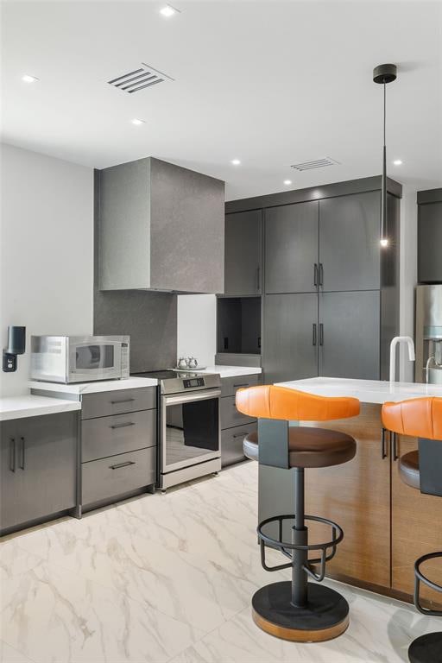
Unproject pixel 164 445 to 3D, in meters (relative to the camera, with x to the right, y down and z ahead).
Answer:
(-0.42, 0.86, 3.99)

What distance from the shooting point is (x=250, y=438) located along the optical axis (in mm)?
2289

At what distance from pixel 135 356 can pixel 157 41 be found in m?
2.71

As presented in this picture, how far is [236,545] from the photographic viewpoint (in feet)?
9.89

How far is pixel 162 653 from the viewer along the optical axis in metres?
2.03

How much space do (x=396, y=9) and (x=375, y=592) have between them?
8.21 feet

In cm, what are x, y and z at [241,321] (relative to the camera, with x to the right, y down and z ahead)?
(23, -11, 599)

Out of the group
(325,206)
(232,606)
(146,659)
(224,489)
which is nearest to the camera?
(146,659)

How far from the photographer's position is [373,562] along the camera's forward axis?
7.92 feet

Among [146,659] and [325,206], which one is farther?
[325,206]

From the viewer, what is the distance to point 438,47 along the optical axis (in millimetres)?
2426

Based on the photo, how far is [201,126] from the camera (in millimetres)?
3387

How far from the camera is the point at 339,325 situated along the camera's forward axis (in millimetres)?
4746

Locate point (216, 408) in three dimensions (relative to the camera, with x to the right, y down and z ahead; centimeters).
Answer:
(-4, 65, 448)

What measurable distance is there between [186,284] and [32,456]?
178 centimetres

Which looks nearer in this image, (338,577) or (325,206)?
(338,577)

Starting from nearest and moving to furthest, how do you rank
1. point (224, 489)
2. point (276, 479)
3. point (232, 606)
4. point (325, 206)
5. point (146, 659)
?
point (146, 659) < point (232, 606) < point (276, 479) < point (224, 489) < point (325, 206)

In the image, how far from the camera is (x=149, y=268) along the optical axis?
156 inches

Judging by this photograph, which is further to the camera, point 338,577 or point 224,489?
point 224,489

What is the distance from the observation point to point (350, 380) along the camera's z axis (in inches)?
118

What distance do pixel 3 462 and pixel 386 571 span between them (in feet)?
7.04

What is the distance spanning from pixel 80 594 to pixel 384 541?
1408 millimetres

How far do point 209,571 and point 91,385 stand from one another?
1466 millimetres
